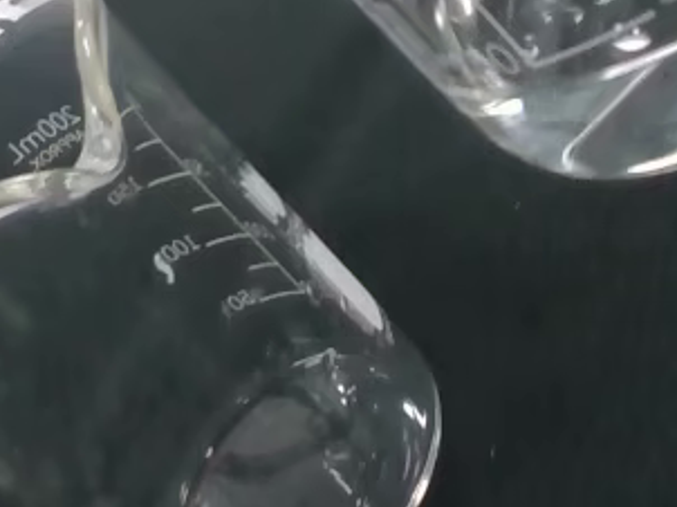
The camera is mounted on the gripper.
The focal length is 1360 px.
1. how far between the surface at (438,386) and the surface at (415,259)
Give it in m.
About 0.036 m
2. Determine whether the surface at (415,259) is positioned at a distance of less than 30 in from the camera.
Yep
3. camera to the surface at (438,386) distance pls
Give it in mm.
About 247 mm
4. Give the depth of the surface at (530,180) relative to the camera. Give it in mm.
About 270 mm
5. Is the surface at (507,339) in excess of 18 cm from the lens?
Yep
